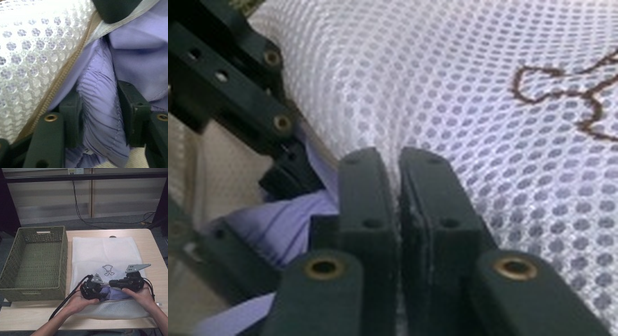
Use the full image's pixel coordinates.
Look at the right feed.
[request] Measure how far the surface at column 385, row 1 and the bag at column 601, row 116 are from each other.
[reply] 3.2 inches
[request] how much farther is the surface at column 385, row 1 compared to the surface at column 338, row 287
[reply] 4.1 inches
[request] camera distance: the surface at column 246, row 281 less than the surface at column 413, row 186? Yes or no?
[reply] no
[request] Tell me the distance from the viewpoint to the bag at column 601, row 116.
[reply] 5.1 inches
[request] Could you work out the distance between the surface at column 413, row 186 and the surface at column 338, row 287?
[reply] 1.2 inches
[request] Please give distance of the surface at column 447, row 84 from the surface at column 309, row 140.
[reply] 1.9 inches
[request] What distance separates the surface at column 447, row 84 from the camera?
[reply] 6.0 inches
